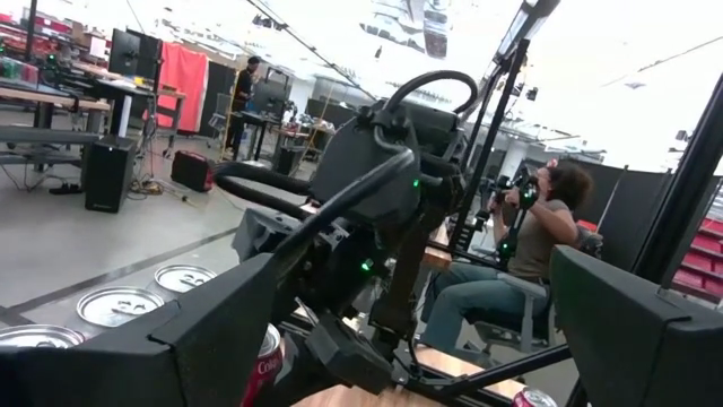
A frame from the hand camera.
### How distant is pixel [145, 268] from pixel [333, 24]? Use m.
4.22 m

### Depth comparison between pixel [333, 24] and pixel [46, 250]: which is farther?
pixel [333, 24]

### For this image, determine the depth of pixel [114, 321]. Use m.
0.25 m

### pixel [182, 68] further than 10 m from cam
no

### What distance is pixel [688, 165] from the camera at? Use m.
0.56 m

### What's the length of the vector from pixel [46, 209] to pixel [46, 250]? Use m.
0.69 m

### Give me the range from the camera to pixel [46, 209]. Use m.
2.74 m

